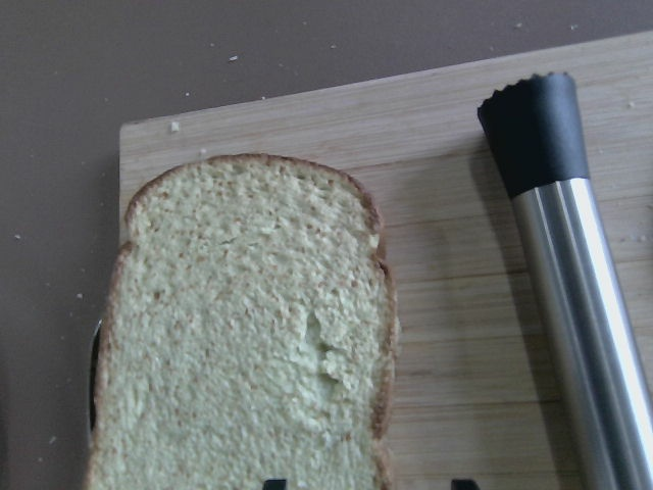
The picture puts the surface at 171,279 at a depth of 18cm.
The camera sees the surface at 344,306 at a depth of 16cm.
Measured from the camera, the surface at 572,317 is 15cm away.
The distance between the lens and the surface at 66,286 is 23cm.
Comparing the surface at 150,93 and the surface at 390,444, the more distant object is the surface at 150,93.
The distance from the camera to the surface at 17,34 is 26cm.
